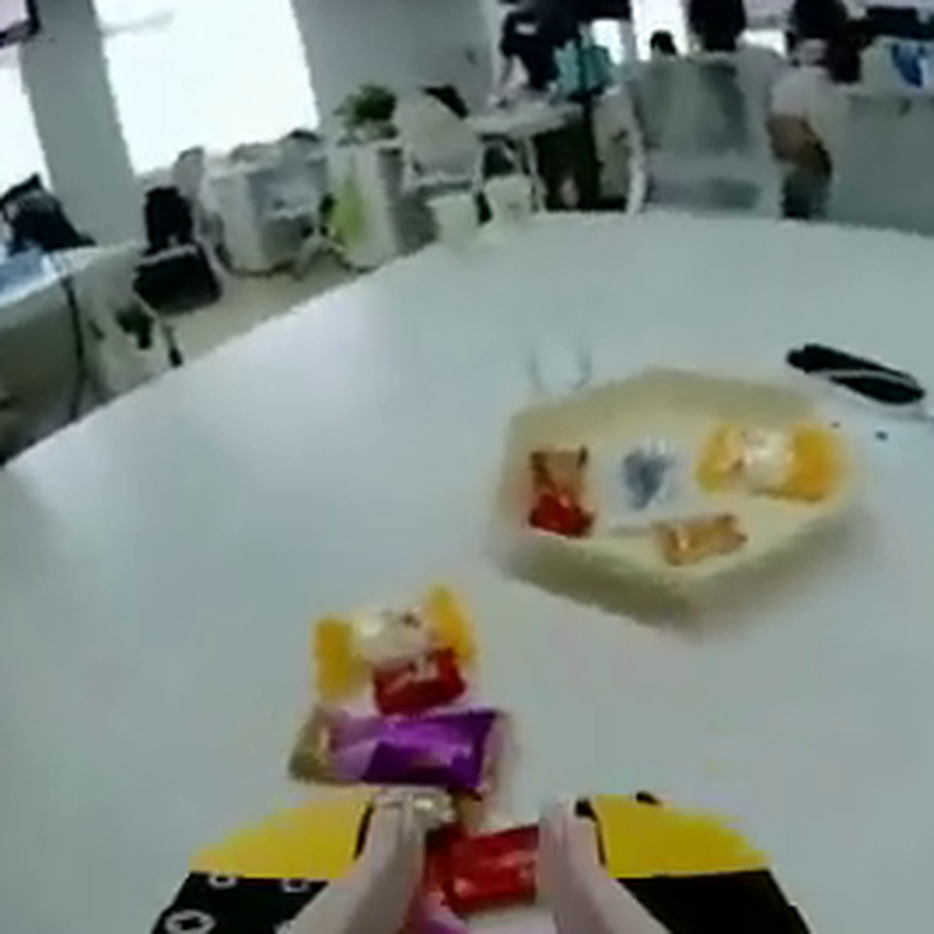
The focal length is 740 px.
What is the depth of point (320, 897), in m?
0.074
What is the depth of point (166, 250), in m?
2.306
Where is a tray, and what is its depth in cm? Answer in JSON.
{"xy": [613, 568], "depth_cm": 35.1}
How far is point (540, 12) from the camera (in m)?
3.565
